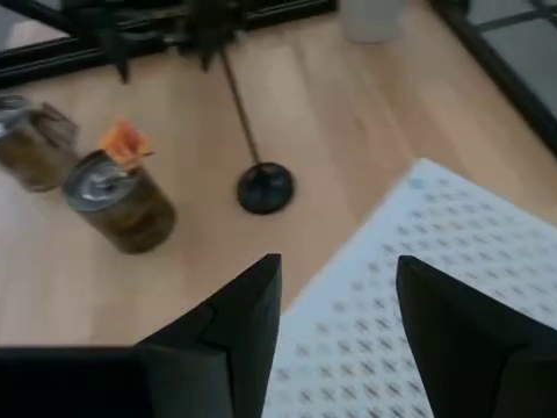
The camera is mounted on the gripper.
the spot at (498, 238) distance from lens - 222 mm.
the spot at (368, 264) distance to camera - 227 mm.
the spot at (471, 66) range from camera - 494 mm.
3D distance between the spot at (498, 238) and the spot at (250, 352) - 208 mm.
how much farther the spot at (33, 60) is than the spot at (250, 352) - 559 mm.
